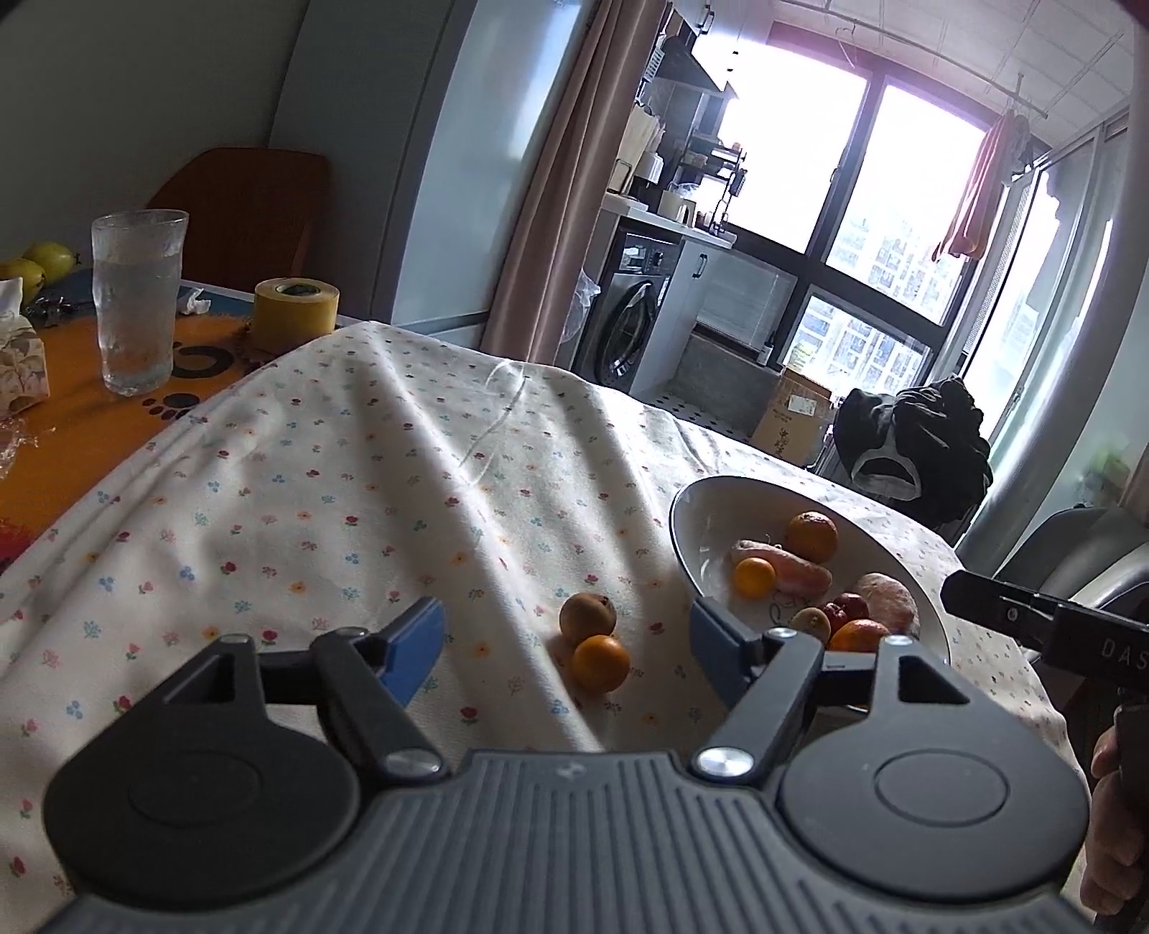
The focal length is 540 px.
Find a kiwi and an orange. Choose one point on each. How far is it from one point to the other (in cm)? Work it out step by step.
Kiwi: pixel (587, 616), depth ≈ 23.3 cm
Orange: pixel (601, 663), depth ≈ 21.5 cm
Difference in the image plane ≈ 1.7 cm
Depth difference = 23.3 - 21.5 = 1.8 cm
Total distance = √(difference in the image plane² + depth difference²) = √(1.7² + 1.8²) = 2.5 cm
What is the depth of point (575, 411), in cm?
45.7
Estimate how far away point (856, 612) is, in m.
0.285
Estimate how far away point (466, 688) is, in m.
0.200
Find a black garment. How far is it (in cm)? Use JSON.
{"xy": [912, 446], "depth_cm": 105.5}
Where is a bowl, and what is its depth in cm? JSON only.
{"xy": [682, 518], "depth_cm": 30.2}
